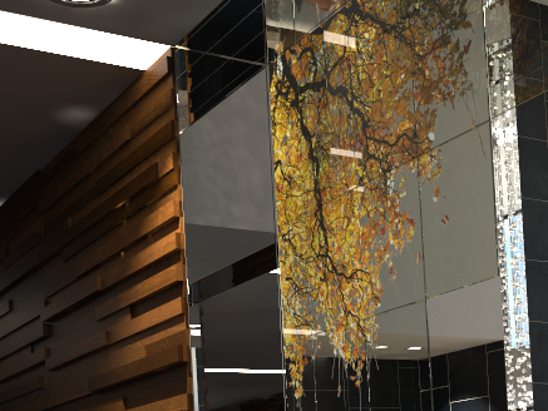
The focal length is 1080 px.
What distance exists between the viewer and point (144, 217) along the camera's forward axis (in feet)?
11.6

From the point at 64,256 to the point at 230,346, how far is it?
1149mm

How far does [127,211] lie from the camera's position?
3649 mm

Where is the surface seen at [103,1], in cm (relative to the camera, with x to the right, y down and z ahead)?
(-44, -51, 316)

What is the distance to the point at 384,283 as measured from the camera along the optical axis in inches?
179

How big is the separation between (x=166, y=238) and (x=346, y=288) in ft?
5.28

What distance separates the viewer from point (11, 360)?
4.77 m

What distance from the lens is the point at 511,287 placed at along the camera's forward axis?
9533mm

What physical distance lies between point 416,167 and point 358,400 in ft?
3.33

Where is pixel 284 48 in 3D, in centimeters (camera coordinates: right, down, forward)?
(4, -45, 345)

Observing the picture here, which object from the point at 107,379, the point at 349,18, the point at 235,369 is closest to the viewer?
the point at 235,369

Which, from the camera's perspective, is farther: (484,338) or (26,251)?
(484,338)

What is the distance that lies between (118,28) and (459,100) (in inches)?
56.4

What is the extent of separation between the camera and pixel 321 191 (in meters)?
5.06

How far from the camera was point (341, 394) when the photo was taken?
187 inches

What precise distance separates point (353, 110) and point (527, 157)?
546 centimetres

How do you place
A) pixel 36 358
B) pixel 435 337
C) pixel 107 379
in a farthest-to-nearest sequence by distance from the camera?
1. pixel 435 337
2. pixel 36 358
3. pixel 107 379

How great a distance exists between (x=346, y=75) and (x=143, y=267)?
70.6 inches

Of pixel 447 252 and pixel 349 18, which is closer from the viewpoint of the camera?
pixel 447 252

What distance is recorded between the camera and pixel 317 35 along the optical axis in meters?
5.21

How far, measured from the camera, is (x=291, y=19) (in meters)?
3.27

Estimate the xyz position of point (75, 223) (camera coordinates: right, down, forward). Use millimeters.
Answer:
(-693, 79, 4049)

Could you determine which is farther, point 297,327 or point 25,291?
point 297,327
